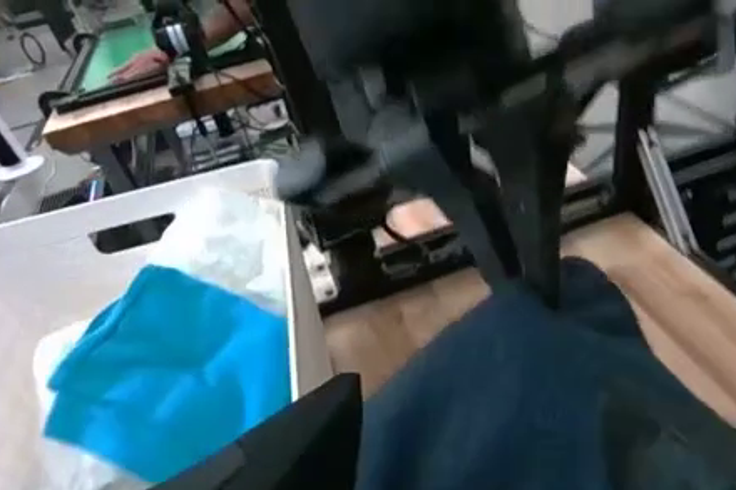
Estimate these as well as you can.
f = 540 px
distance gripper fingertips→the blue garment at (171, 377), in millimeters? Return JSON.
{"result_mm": 347}
